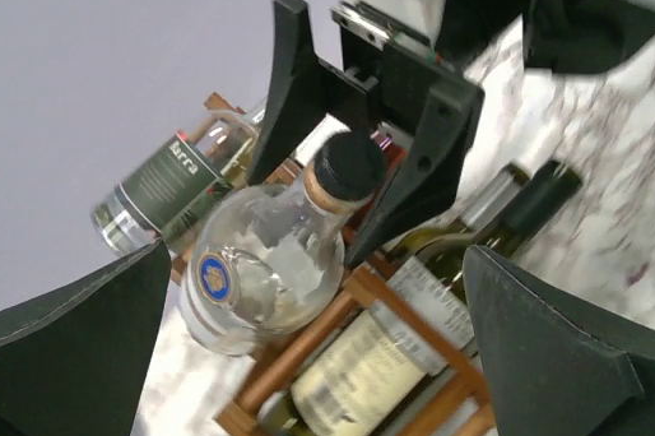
Query: Is the gap between the fingertips and the wine bottle at [264, 272] smaller than 25 cm? Yes or no?
Result: yes
Query: How far ahead of the fingertips is the wine rack at [278, 361], measured along the gripper's pointing direction?
Result: About 3.4 cm along the axis.
Query: Before grasping the white label at [375, 363], does the gripper need to go left? Yes or no?
Result: no
Query: Where's the wine rack at [278, 361] relative to the claw, left or right?
Result: left
Query: Moving forward 9 cm along where it's aimed, does the hand stay short of the white label at [375, 363]? Yes or no?
Result: no
